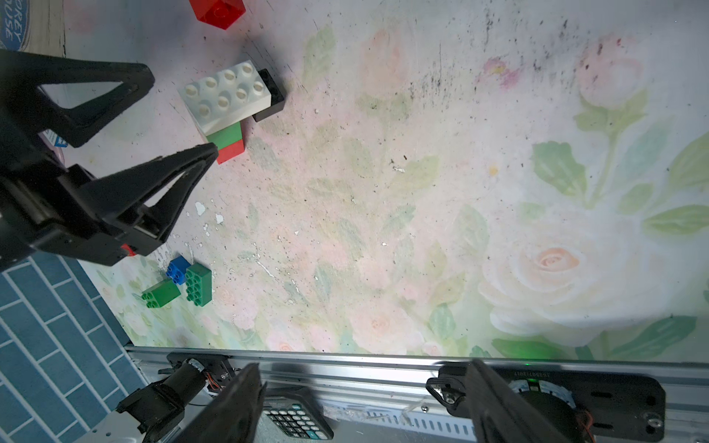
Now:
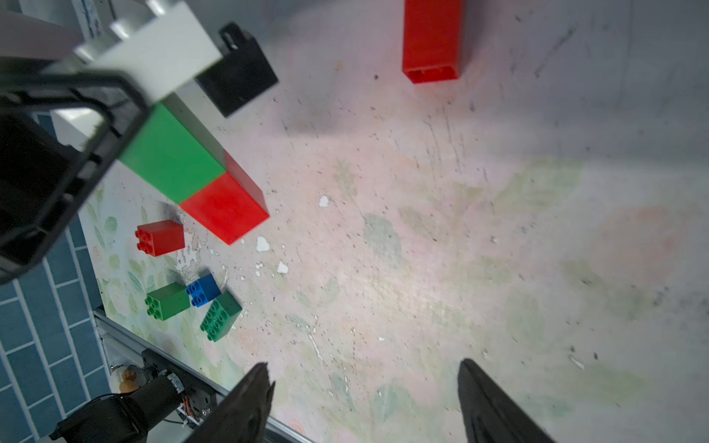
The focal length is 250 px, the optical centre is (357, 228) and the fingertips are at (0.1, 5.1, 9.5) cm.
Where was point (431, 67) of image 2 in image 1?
[209, 5]
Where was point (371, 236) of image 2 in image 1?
[254, 156]
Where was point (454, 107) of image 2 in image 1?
[253, 32]
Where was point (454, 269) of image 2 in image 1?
[307, 148]
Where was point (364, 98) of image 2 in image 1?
[205, 57]
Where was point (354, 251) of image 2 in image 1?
[251, 174]
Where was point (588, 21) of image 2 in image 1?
out of view
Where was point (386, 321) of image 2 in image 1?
[292, 216]
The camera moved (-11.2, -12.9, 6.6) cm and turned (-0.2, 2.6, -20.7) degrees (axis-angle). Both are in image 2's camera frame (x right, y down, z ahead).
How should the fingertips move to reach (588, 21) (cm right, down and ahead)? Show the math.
Same point in image 1: out of view, so can't triangulate
Estimated depth ≈ 13.9 cm
Right of the camera ≈ 12.9 cm
Down from the camera ≈ -10.8 cm
Offset = (right, down, depth) - fingertips = (12.9, -10.8, 13.9) - (0.1, 5.1, 9.5) = (12.8, -15.9, 4.4) cm
Would the fingertips close on that exact spot? no
